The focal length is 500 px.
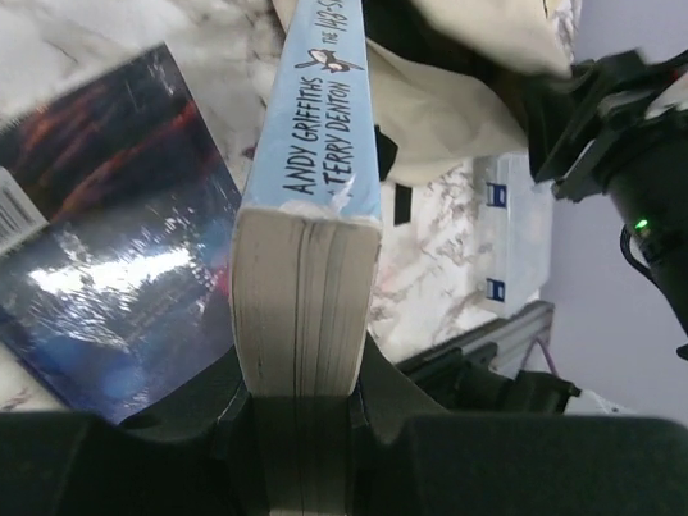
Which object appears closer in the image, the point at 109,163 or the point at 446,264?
the point at 109,163

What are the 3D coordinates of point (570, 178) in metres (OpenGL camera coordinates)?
(0.131, 0.046, -0.292)

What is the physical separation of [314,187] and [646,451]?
0.159ft

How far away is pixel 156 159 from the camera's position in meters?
0.270

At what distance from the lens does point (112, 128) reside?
0.249m

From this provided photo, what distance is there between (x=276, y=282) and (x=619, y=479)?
1.79 inches

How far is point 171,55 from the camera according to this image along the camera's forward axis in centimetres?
26.6

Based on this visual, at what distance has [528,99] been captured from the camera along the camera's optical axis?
1.112 ft

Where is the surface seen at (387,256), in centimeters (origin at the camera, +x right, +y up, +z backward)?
(4.1, 0.1, -48.2)

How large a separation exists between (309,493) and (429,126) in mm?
336

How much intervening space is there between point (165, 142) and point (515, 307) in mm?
491

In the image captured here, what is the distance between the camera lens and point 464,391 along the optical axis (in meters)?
0.612

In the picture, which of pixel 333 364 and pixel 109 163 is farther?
pixel 109 163

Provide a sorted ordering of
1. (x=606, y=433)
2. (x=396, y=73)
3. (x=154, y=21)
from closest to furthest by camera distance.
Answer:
(x=606, y=433)
(x=154, y=21)
(x=396, y=73)

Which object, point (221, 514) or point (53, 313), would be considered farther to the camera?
point (53, 313)

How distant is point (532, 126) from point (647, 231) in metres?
0.114

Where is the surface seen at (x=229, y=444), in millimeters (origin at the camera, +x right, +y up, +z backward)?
(-14, -23, -61)

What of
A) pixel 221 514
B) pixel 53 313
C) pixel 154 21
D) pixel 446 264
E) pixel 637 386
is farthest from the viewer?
pixel 637 386

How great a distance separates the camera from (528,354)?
0.821 meters

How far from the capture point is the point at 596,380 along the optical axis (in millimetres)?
823

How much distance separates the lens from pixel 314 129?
81 millimetres

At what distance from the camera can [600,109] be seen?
25.2 centimetres

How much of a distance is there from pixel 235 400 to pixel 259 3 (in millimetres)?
308
